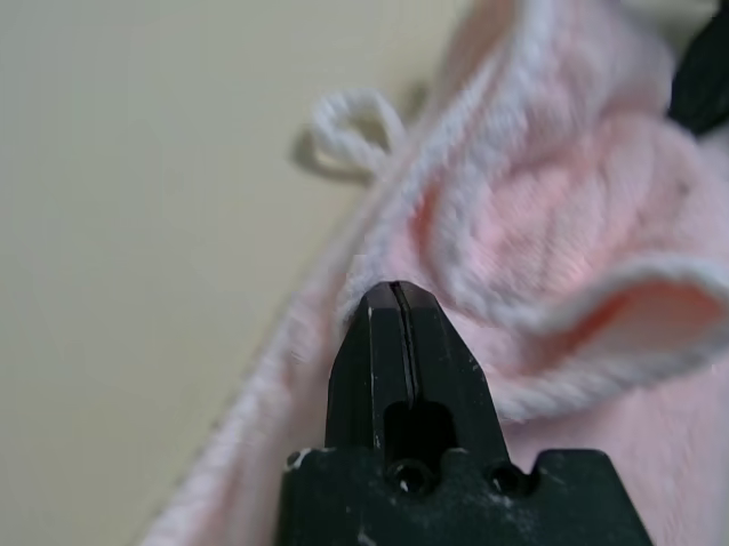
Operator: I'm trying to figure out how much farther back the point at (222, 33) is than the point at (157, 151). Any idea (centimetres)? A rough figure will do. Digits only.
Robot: 3
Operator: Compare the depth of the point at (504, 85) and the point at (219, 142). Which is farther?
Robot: point at (219, 142)
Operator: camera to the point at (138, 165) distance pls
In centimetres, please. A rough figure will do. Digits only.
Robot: 15
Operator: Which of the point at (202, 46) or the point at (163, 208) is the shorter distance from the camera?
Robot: point at (163, 208)
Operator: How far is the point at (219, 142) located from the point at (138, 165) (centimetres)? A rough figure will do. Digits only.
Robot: 3
